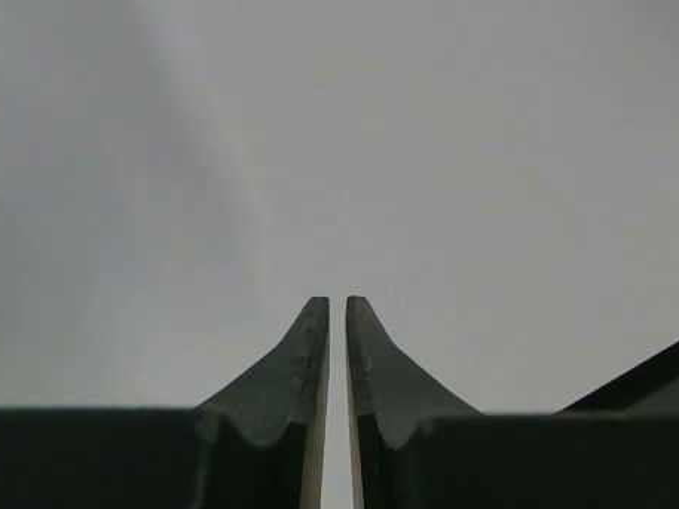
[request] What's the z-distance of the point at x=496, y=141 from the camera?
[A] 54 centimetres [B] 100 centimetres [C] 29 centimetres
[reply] [C]
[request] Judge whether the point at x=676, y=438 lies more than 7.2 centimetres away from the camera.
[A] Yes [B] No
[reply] [B]
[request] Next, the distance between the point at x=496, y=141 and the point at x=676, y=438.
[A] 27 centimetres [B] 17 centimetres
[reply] [A]
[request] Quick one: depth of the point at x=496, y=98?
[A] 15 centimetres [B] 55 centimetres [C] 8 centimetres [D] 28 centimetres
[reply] [D]
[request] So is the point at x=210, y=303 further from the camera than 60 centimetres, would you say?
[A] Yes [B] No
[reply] [B]
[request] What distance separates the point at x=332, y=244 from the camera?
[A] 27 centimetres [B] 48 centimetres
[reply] [A]
